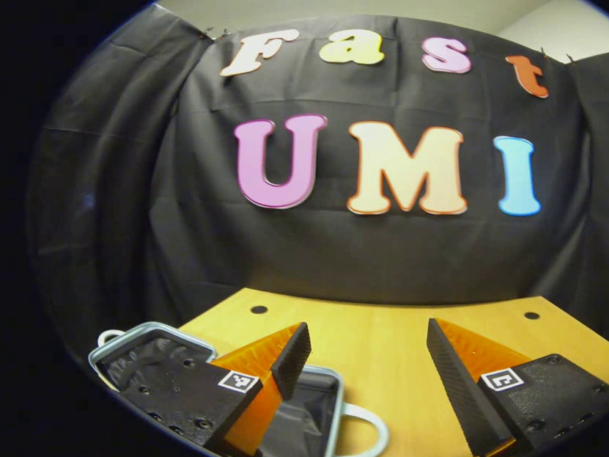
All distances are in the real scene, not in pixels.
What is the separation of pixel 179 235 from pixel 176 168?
0.29 meters

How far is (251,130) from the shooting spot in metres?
0.69

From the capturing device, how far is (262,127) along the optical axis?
2.196ft

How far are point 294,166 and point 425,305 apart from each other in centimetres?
61.6

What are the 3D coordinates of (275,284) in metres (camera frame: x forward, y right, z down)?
(0.781, -0.105, 0.213)

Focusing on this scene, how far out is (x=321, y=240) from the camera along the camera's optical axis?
68.4 cm

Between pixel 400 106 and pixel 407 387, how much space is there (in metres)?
0.80

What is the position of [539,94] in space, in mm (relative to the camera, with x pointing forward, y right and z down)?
(371, 790, -573)

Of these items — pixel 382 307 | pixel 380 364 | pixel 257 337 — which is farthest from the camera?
pixel 382 307

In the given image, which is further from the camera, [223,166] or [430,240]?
[223,166]

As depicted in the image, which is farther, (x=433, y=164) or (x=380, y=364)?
(x=433, y=164)

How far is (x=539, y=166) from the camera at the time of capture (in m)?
0.42

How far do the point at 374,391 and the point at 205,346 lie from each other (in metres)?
0.34

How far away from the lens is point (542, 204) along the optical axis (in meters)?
0.43

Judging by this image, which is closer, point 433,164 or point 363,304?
point 433,164

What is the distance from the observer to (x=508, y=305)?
1.599 feet

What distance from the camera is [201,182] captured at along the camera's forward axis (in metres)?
0.79

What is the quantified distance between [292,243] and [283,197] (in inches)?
6.29

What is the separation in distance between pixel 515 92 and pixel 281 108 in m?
0.81

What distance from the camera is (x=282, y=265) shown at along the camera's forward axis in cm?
75.1

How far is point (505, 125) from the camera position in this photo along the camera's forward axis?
0.46 metres

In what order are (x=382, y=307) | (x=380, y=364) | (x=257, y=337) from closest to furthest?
(x=380, y=364)
(x=257, y=337)
(x=382, y=307)

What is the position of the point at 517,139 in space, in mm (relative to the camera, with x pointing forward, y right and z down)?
(446, 630, -321)
